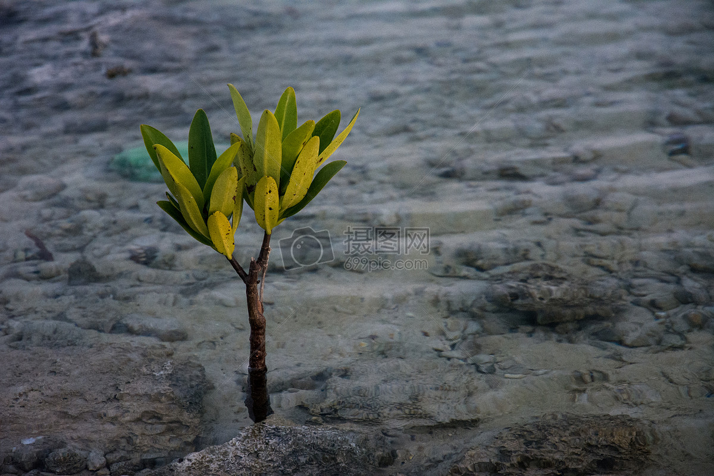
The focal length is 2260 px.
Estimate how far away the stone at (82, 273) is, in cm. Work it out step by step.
Edge pixels: (67, 274), (99, 274)
True span ≈ 4.7 cm
Span in the image = 99 − 67 = 32 px
Distance = focal length × true span / span in the image = 2260 × 4.7 / 32 = 331.9 cm
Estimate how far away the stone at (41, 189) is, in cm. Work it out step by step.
Edge pixels: (17, 191), (64, 183)
True span ≈ 8.3 cm
Span in the image = √((64 − 17)² + (191 − 183)²) = 48 px
Distance = focal length × true span / span in the image = 2260 × 8.3 / 48 = 390.8 cm
